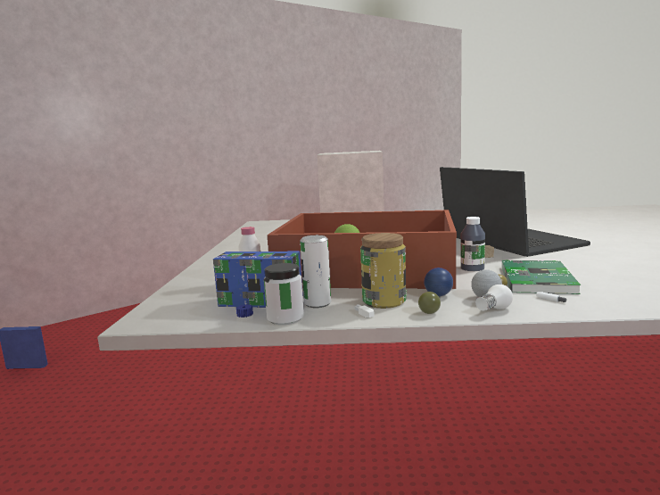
Q1. Find the distance between point column 417, row 227 and the camera. Give it in m.
A1. approx. 1.26 metres

Q2. Which is nearest the camera out of the bottle at column 473, row 245 and the ball at column 484, row 282?
A2. the ball

Q3. Which one is farther, camera-wise: the jar at column 284, row 293 or point column 400, row 226?
A3. point column 400, row 226

Q4. Estimate the depth separation of point column 308, row 485 relative to point column 451, row 263. Give it in m.
A4. approx. 0.79 metres

Q5. camera to the book at column 540, row 276 distance pls
Give it in m.
A5. approx. 0.97 metres

